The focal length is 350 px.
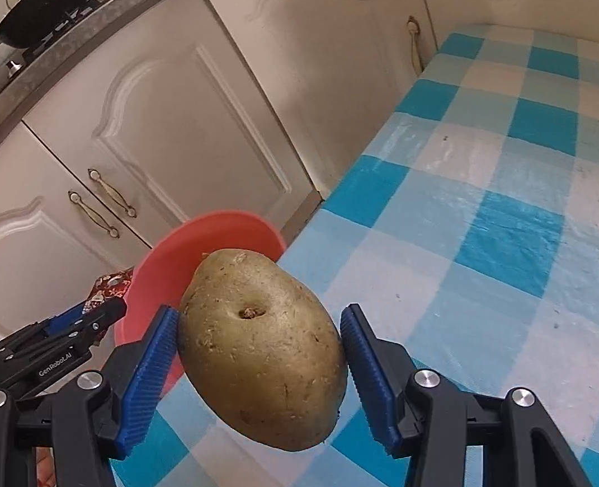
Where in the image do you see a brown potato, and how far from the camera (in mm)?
(262, 352), 99 mm

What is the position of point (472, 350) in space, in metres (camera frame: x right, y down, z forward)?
(0.084, 0.052, 0.145)

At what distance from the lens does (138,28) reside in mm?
470

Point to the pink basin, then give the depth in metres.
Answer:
[172,258], 0.419 metres

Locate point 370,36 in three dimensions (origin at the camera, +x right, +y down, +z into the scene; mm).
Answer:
(113, -303, 438)

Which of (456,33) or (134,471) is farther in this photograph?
(456,33)

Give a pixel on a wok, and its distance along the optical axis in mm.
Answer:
(49, 0), 418 mm

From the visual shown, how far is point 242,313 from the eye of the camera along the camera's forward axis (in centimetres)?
11.2

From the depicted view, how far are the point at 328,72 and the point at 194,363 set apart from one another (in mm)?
574

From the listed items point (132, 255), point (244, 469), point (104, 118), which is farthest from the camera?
point (132, 255)

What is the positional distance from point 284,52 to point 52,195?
1.606 ft

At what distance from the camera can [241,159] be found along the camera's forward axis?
745 mm

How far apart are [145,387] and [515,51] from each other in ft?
1.302

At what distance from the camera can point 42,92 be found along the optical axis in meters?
0.389

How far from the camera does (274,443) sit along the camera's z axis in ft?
0.322

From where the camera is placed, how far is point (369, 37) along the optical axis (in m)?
0.440

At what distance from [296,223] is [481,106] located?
29.34 inches

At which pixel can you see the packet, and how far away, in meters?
(107, 288), 0.269 meters

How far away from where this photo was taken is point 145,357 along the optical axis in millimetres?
84

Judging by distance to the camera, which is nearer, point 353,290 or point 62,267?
point 353,290

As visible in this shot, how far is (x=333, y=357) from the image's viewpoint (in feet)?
0.351
